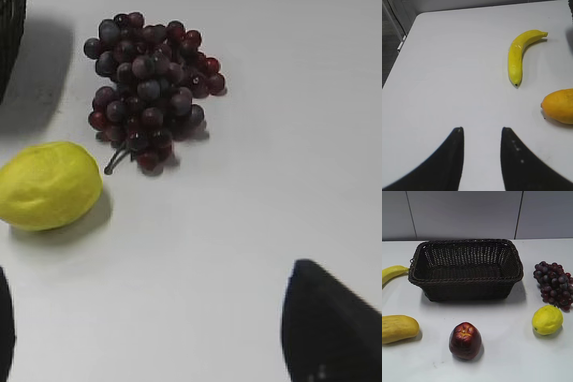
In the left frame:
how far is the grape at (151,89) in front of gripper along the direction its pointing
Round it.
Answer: 32 centimetres
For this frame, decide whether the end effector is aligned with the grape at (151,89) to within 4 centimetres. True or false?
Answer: true
